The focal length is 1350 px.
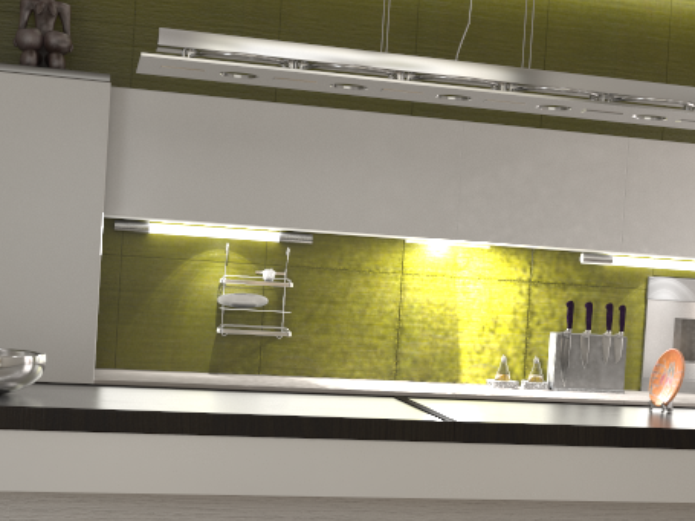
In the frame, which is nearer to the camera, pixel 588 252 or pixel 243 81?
pixel 243 81

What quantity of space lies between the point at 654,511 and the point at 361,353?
172 centimetres

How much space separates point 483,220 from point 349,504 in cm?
167

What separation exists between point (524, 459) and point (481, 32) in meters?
2.32

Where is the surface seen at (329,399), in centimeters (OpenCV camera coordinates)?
(-5, 39, 382)

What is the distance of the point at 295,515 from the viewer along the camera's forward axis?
11.5 ft

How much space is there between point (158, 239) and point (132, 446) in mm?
1891

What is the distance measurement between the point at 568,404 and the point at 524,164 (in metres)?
1.17

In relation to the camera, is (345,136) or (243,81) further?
(345,136)

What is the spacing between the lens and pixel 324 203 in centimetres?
481

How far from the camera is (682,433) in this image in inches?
137

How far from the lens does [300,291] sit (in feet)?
16.9

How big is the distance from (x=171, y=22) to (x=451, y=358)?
1.63 m

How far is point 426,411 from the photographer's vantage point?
359 cm

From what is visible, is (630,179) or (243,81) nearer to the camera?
(243,81)

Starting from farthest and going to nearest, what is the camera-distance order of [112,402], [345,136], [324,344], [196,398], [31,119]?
1. [324,344]
2. [345,136]
3. [31,119]
4. [196,398]
5. [112,402]

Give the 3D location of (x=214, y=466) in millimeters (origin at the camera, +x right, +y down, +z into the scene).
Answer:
(-315, 493, 3262)

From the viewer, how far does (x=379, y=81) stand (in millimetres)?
3528

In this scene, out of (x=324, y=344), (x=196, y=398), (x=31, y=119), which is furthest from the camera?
(x=324, y=344)

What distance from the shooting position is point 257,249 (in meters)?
5.11

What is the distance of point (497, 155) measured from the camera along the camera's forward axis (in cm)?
493

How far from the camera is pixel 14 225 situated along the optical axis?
14.7ft

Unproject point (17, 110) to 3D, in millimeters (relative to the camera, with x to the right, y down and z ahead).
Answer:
(-1050, -477, 4495)
